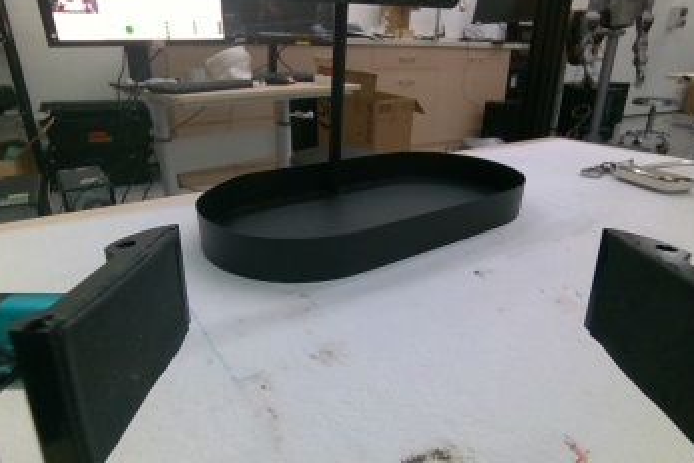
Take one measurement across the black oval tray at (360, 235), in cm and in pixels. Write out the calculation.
Real size: about 25.6 cm
Edge pixels: (201, 239), (523, 191)
Size in the image = sqrt((523 - 201)^2 + (239 - 191)^2) = 326 px
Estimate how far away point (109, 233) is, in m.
0.34
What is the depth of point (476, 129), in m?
3.40
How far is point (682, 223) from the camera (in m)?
0.37
